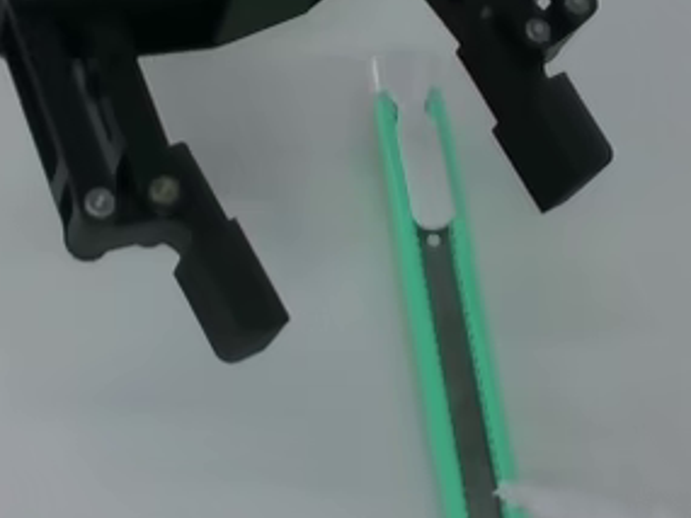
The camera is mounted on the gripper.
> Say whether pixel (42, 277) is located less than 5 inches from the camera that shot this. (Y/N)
N
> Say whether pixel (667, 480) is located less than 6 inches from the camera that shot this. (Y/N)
N
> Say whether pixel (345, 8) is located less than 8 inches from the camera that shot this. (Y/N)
N
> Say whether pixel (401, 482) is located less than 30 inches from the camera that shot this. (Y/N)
Y
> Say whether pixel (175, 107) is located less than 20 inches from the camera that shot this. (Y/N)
Y
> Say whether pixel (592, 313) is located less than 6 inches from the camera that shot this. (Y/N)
N
